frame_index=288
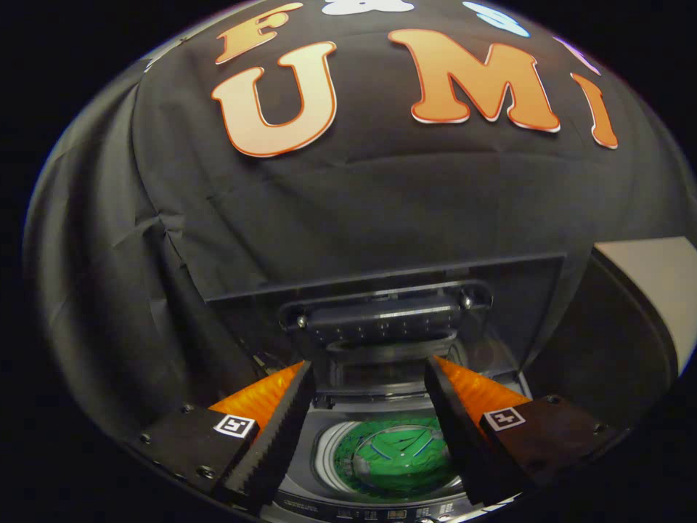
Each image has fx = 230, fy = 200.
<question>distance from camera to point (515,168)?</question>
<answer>15.6 in</answer>
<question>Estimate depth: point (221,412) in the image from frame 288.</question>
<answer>2.7 in</answer>
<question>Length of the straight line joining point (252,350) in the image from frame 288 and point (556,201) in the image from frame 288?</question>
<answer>29.7 in</answer>
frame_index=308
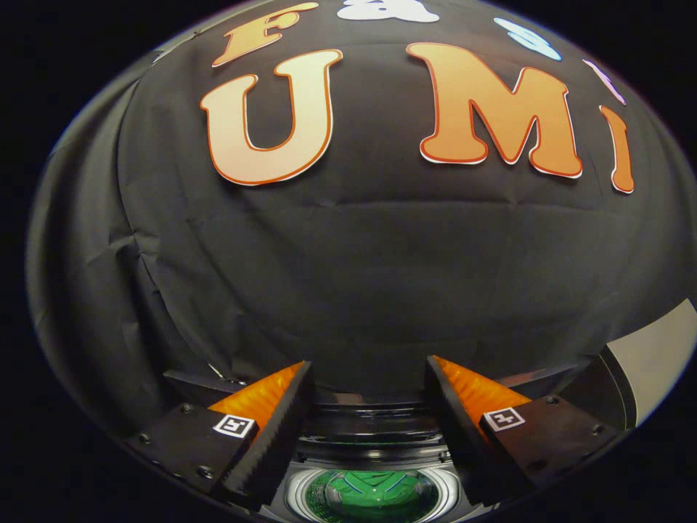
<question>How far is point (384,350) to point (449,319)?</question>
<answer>8.1 in</answer>
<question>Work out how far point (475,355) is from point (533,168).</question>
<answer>23.0 in</answer>
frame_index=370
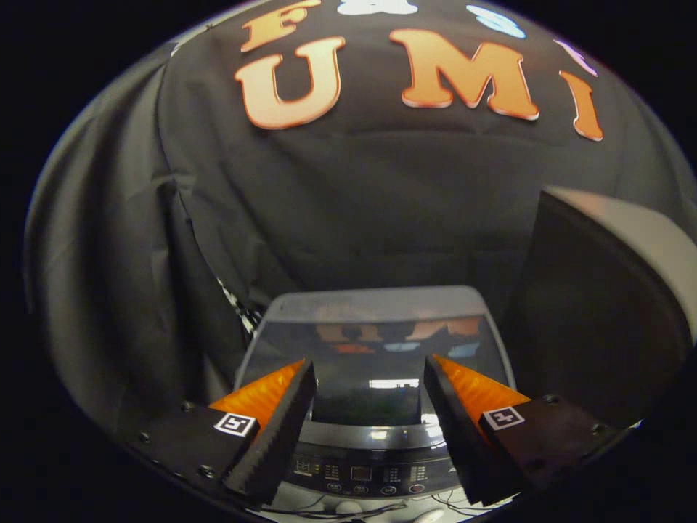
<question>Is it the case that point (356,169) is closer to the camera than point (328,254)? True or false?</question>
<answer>True</answer>
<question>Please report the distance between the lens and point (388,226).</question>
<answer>26.3 in</answer>
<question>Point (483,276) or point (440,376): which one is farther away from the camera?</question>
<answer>Point (483,276)</answer>
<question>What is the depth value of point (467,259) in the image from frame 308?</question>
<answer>17.3 in</answer>
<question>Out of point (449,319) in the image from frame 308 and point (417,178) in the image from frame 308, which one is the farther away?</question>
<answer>Point (449,319) in the image from frame 308</answer>
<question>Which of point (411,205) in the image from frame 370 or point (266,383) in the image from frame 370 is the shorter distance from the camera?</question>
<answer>Point (266,383) in the image from frame 370</answer>
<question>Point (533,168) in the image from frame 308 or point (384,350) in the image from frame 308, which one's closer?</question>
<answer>Point (533,168) in the image from frame 308</answer>
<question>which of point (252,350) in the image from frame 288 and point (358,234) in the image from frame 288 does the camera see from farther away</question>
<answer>Point (358,234) in the image from frame 288</answer>
